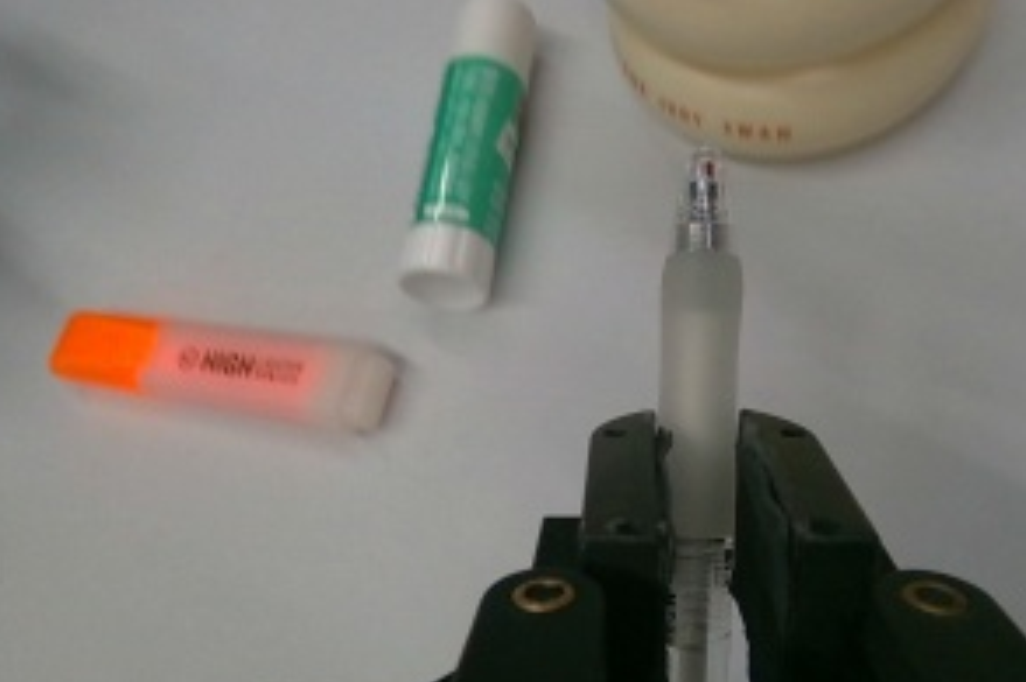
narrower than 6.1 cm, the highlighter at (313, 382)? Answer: yes
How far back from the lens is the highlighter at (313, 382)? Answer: around 20.8 cm
